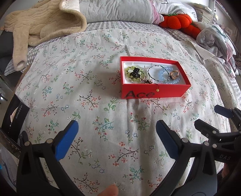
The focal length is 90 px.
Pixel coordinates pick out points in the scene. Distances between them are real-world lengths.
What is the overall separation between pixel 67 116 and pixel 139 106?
176 mm

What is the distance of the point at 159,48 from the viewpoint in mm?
370

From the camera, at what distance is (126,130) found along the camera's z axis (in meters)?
0.188

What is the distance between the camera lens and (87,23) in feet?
1.761

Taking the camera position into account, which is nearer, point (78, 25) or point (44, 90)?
point (44, 90)

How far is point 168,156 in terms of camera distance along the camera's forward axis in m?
0.140

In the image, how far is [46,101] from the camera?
0.710 feet

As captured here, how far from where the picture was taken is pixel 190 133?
0.161 m

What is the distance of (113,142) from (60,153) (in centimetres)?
13.4

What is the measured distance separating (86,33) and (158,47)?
361 mm

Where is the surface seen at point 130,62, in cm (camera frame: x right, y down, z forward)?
(3.7, -8.5, 23.0)

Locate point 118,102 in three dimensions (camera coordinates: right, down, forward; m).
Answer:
(0.005, 0.018, 0.221)

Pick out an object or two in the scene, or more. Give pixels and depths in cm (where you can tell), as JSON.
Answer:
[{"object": "black box", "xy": [16, 119]}, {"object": "black clip", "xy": [133, 73], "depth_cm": 20.3}, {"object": "orange plush", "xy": [176, 22]}, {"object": "beige fleece jacket", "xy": [42, 25]}, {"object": "thin dark bead strand", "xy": [156, 72]}, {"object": "pale blue bead bracelet", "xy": [173, 81]}]

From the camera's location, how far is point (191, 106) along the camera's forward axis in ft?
0.672

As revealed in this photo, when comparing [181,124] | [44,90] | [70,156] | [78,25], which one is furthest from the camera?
[78,25]

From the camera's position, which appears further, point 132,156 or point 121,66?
point 121,66

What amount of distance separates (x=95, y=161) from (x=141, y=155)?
0.303 ft

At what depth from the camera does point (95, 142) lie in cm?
17.2
